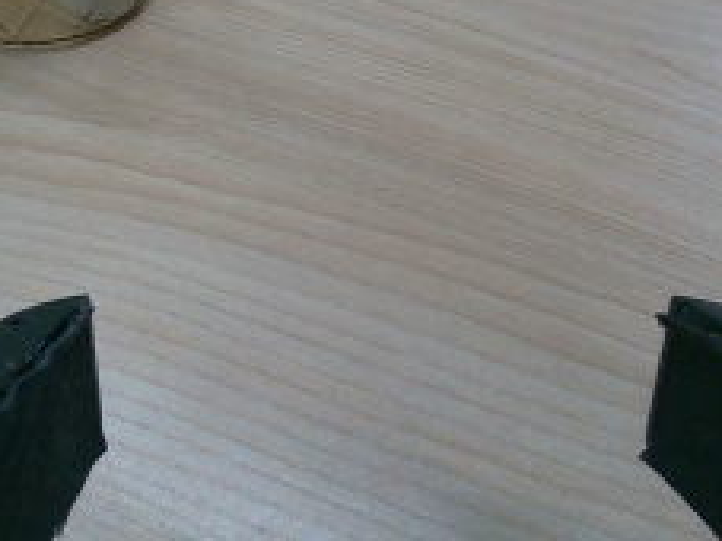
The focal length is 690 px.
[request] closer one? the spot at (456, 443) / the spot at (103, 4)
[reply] the spot at (456, 443)
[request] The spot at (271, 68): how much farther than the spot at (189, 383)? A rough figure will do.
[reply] ~6 cm
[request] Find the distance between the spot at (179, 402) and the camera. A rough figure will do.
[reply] ~14 cm
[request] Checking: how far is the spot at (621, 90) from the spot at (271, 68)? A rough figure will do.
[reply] ~10 cm
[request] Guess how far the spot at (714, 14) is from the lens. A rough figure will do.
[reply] ~24 cm
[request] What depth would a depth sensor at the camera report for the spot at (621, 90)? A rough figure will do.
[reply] ~21 cm
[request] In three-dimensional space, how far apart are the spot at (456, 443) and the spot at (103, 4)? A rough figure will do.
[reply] ~17 cm
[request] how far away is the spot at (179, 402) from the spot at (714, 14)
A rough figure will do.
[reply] ~21 cm
